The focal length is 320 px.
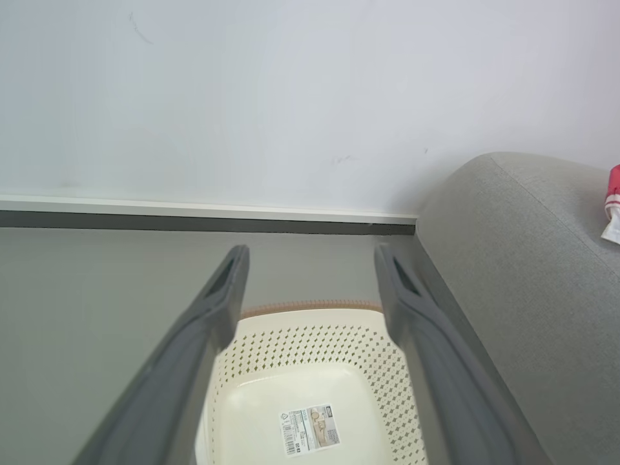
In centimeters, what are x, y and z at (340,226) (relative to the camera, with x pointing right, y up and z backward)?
(7.4, 1.5, -78.2)

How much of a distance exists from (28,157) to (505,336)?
808 millimetres

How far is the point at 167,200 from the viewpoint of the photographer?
0.603 m

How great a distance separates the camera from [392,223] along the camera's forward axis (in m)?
0.810

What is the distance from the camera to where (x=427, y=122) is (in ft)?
2.146

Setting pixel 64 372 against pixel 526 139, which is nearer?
pixel 64 372

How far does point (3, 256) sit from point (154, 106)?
352 mm

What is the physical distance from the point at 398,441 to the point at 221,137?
0.560 metres

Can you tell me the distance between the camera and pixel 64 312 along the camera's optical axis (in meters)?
0.460

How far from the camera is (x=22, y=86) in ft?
1.380

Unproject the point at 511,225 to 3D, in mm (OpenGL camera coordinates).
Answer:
(331, 11, -513)

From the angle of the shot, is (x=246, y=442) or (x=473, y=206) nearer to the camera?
(x=246, y=442)

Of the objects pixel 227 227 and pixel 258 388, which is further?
pixel 227 227

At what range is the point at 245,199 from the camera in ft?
2.141

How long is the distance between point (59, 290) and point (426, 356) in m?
0.596

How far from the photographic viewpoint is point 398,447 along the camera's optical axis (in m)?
0.434

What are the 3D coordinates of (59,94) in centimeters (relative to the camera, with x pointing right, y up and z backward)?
(-35.8, 19.8, -44.1)

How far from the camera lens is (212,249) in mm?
639

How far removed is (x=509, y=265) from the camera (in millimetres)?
500

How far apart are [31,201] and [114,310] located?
9.42 inches

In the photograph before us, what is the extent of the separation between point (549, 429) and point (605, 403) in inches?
3.46
